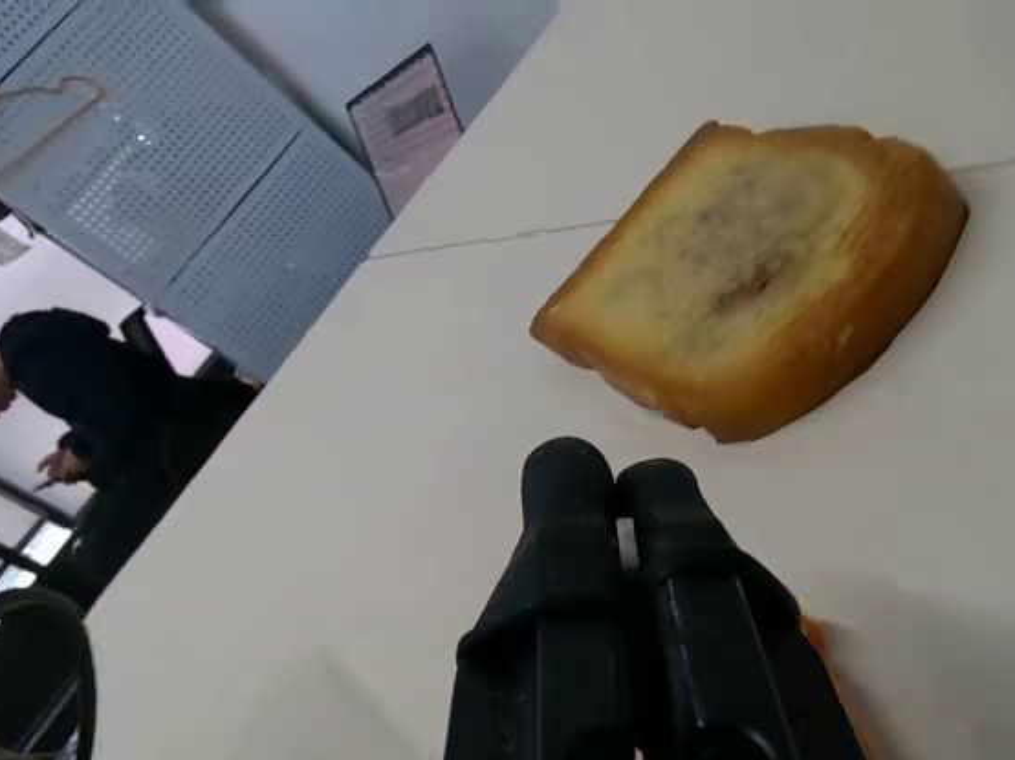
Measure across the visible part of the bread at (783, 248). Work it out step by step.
Physical size ≈ 10.2 cm
Edges: (646, 405), (879, 139)
Apparent size = √((879 − 646)² + (405 − 139)²) = 354 px
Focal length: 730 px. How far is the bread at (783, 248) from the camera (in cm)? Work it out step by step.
Distance = focal length × physical size / apparent size = 730 × 10.2 / 354 = 21.0 cm
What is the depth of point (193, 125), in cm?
129.9
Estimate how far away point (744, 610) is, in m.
0.066
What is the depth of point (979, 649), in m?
0.132
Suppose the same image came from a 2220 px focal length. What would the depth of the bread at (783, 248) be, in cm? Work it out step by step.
Distance = focal length × physical size / apparent size = 2220 × 10.2 / 354 = 64.0 cm
